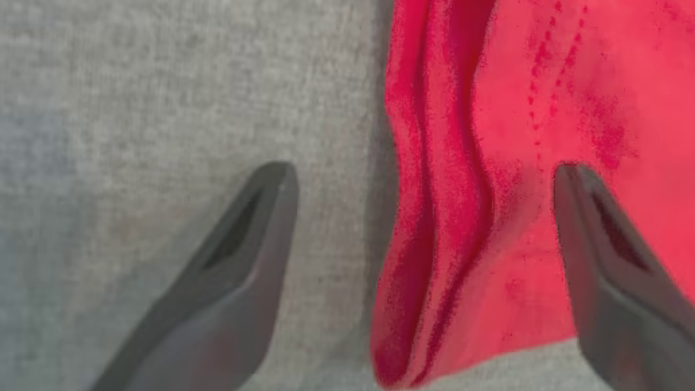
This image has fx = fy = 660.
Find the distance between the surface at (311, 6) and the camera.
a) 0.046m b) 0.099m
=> b)
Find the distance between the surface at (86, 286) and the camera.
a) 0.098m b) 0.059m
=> a)
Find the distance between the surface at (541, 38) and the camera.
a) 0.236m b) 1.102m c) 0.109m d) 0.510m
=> c)
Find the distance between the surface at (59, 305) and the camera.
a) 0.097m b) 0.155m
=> a)
